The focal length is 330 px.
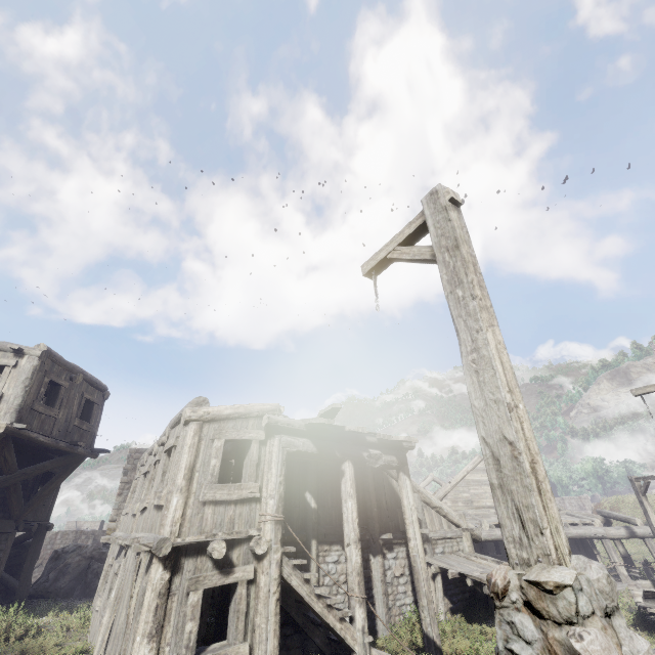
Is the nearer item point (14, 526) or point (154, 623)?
point (154, 623)

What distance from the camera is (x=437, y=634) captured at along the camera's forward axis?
8.38 metres

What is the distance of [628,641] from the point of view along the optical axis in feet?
5.81

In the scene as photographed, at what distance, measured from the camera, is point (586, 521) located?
17562 millimetres

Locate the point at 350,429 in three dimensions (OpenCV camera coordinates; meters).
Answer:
(0.61, 2.71, 8.72)

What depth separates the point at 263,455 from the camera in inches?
327

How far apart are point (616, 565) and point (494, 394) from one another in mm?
22178

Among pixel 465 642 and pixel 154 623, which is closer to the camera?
pixel 154 623

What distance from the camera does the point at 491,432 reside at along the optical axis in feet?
8.04

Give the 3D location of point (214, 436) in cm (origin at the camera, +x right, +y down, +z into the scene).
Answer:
(-268, 259, 777)

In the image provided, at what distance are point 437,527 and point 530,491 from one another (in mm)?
12987

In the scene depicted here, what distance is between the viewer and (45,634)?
10312mm

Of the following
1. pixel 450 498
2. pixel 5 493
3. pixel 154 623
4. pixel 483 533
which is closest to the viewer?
pixel 154 623

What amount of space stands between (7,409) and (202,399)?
791 cm

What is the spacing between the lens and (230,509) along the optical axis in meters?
7.35

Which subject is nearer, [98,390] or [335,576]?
[335,576]

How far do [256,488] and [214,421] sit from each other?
189 centimetres

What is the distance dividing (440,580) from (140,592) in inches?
368

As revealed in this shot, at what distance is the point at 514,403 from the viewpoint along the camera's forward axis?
249 cm

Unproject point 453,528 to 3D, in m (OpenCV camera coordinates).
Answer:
(5.12, 8.14, 13.26)

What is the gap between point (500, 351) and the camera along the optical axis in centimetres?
274

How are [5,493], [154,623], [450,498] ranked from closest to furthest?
[154,623] < [5,493] < [450,498]

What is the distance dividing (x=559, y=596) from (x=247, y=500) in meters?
7.10
